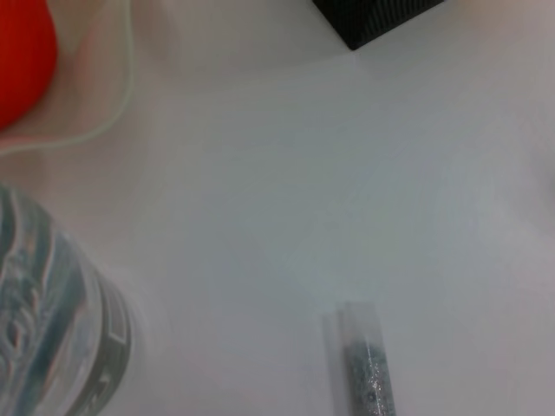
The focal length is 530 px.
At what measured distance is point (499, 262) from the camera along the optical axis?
225 millimetres

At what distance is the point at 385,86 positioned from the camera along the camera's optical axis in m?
0.246

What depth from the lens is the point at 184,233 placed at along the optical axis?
212 millimetres

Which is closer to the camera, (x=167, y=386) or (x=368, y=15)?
(x=167, y=386)

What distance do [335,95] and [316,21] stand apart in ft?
0.133

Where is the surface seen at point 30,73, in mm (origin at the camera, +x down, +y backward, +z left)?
(-52, -203, 91)

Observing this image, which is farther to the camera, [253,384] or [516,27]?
[516,27]

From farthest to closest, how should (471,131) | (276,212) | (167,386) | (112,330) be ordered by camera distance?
(471,131) > (276,212) > (167,386) > (112,330)

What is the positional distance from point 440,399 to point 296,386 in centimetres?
5.6

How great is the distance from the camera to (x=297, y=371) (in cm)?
20.0

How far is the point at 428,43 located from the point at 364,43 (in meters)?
0.033

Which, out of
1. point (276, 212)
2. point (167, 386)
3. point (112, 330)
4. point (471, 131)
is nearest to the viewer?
point (112, 330)

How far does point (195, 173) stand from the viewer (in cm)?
22.1

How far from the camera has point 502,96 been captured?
25.3 centimetres

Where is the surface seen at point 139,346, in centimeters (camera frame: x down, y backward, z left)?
(5.0, -19.6, 4.9)

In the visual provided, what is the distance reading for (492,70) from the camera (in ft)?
0.843

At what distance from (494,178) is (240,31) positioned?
133 millimetres

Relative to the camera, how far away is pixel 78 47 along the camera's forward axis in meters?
0.230

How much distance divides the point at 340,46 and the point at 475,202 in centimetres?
9.5

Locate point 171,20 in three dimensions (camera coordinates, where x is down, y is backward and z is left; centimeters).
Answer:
(-8.7, -24.3, 4.6)

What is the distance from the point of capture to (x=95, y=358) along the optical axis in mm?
120

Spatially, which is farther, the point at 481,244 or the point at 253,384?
the point at 481,244

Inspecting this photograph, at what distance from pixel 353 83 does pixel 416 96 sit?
0.030 metres
